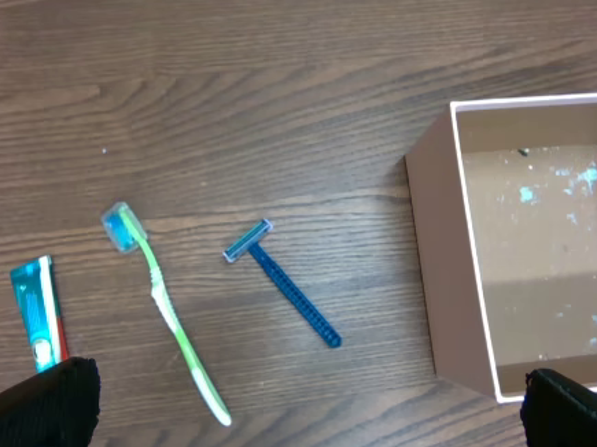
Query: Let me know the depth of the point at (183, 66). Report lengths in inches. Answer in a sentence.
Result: In this image, the depth of the point at (183, 66) is roughly 15.3in.
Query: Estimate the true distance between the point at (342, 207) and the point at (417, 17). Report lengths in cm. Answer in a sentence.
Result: A string stretched from the point at (342, 207) to the point at (417, 17) would measure 19.7cm.
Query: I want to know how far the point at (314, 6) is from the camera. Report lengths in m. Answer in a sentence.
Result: Relative to the camera, the point at (314, 6) sits at a depth of 0.406m.
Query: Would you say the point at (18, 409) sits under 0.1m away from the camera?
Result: yes
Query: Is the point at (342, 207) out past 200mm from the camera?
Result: yes
